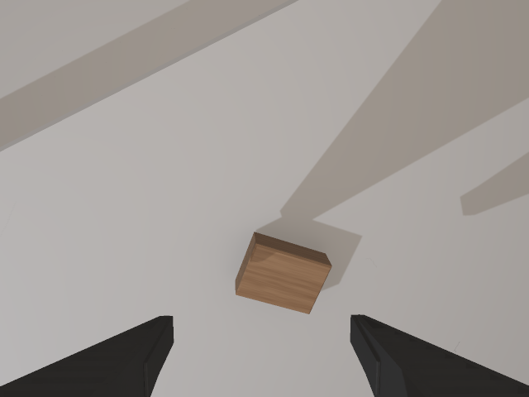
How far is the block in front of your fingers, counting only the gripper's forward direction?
The block: 0.031 m.
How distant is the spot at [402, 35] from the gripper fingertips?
I estimate 0.145 m.
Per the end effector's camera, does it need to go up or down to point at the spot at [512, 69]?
Direction: up.
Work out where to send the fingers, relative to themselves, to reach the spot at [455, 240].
Approximately 0.109 m right, 0.025 m up and 0.053 m forward.
